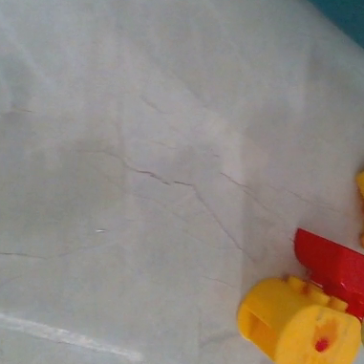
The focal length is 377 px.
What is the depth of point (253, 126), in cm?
18.1
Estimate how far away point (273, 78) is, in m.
0.180
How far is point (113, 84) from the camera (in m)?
0.147
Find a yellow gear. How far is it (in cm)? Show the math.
Pixel: (295, 324)
Endpoints: (274, 362), (324, 295)
Apparent span = √((324 - 274)² + (362 - 295)²) = 84 px
Actual span ≈ 4.1 cm
Depth = focal length × actual span / apparent span = 377 × 4.1 / 84 = 18.4 cm
